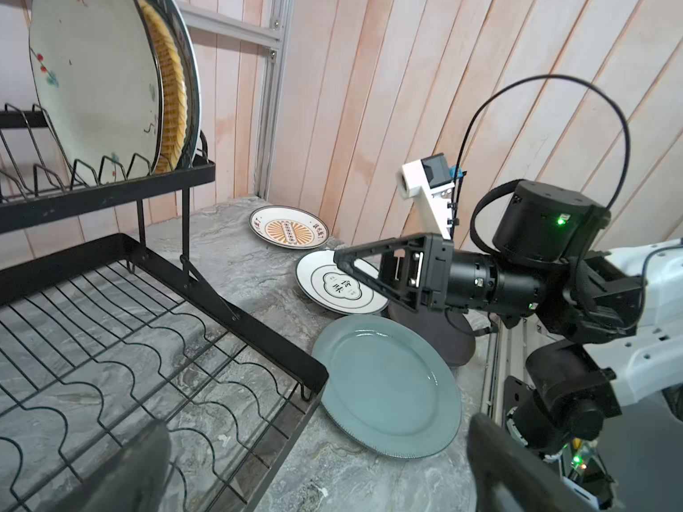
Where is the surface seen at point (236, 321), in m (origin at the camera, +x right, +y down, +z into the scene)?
(-0.152, 0.088, 0.417)

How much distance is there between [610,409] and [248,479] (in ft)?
1.363

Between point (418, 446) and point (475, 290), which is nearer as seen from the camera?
point (475, 290)

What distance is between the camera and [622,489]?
0.429 m

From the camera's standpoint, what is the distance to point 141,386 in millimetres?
350

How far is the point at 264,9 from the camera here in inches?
27.65

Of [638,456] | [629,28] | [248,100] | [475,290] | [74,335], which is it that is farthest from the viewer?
[248,100]

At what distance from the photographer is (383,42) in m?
0.672

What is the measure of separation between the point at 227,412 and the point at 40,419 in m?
0.192

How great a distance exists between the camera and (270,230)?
2.367 ft

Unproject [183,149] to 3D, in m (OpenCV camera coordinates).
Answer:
(-0.156, -0.097, 0.283)

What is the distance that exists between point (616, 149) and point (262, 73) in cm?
76.7

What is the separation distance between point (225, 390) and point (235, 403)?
23mm

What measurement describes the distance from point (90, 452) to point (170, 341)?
0.148 meters

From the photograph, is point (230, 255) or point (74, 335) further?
point (230, 255)

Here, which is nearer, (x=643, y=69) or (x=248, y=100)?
(x=643, y=69)

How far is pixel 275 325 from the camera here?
0.490 meters

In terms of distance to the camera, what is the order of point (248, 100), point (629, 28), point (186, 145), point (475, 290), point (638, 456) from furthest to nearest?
point (248, 100) → point (629, 28) → point (638, 456) → point (475, 290) → point (186, 145)

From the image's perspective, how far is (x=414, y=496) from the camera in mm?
345

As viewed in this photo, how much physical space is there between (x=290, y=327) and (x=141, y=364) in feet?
0.709

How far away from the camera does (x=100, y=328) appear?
0.393m

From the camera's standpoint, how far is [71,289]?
43.1 centimetres

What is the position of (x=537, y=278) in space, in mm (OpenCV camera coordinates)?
(190, 22, 311)
